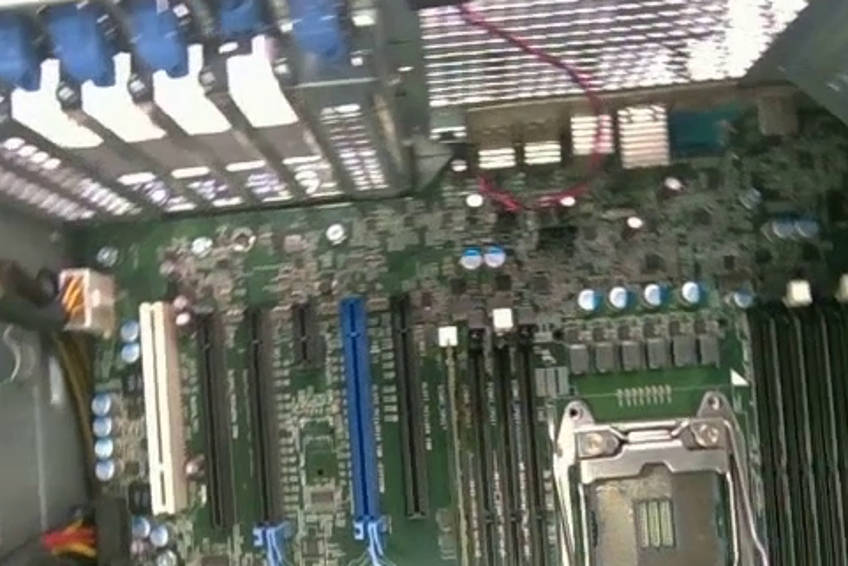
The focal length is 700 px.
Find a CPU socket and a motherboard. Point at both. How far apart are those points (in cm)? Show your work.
CPU socket: pixel (663, 549), depth ~ 27.7 cm
Motherboard: pixel (579, 420), depth ~ 28.2 cm
Difference in the image plane ~ 6.1 cm
Depth difference = 28.2 - 27.7 = 0.5 cm
Distance = sqrt(difference in the image plane**2 + depth difference**2) = sqrt(6.1**2 + 0.5**2) = 6.1 cm
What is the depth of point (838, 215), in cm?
27.9
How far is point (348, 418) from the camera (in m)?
0.288
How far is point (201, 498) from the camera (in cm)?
29.3
